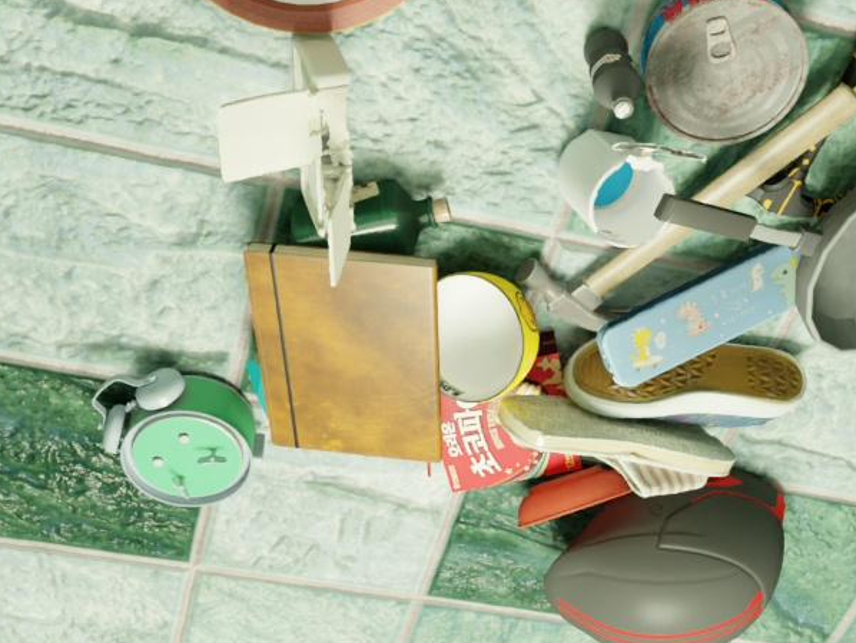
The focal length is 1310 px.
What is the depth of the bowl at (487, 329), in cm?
118.7
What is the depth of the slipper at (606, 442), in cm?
123.6
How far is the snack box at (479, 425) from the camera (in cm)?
128.1
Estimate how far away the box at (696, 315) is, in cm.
118.0
